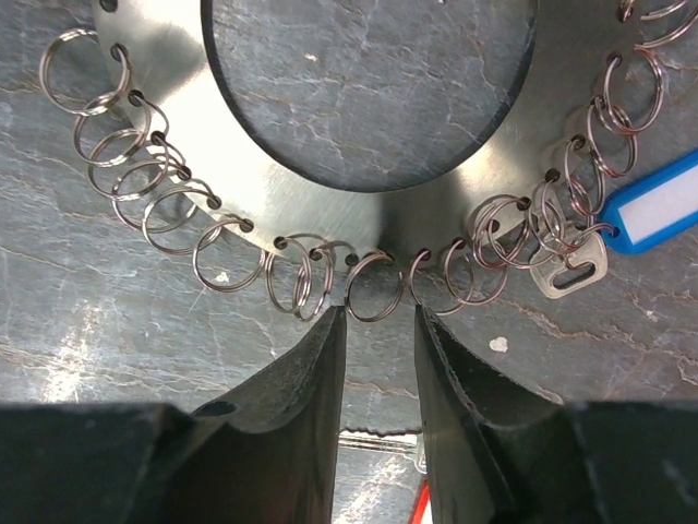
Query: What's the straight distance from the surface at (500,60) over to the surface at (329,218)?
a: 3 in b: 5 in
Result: a
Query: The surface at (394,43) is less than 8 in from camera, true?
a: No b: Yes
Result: b
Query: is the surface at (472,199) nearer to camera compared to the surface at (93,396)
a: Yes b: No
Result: a
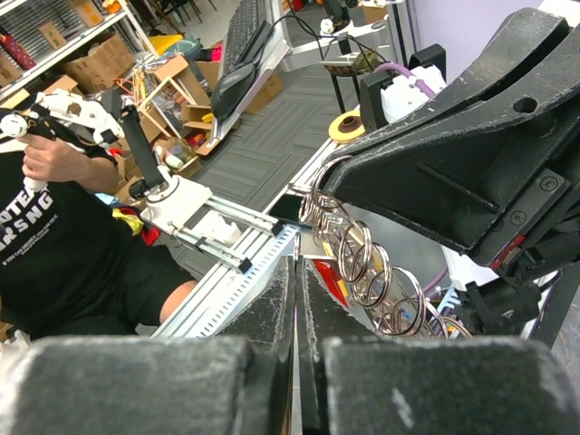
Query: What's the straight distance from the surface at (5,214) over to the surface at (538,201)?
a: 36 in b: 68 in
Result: a
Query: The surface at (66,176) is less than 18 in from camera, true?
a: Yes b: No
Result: b
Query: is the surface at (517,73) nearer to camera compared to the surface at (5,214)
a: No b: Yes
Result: b
